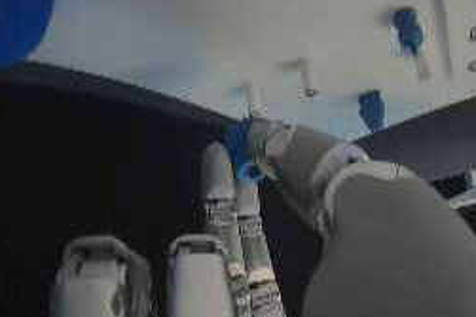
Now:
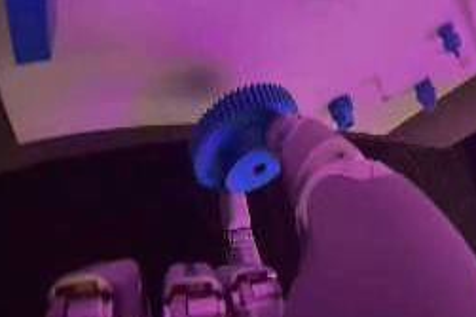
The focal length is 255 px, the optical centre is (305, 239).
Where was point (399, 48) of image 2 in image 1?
[336, 24]
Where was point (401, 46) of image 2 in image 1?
[339, 22]
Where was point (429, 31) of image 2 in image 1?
[383, 10]
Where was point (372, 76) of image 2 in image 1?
[298, 60]
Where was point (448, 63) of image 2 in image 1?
[404, 74]
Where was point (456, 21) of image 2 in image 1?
[421, 8]
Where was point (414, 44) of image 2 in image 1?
[359, 26]
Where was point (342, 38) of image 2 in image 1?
out of view
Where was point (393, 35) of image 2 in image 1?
out of view
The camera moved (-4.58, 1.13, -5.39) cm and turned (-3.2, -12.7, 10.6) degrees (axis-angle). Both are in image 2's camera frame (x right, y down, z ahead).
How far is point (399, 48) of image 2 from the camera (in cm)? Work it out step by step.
Same point in image 1: (336, 24)
Lens distortion: too large to triangulate
Depth by eye ≈ 16.2 cm
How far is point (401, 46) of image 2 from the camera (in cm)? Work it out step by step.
Same point in image 1: (339, 22)
Lens distortion: too large to triangulate
Depth by eye ≈ 16.1 cm
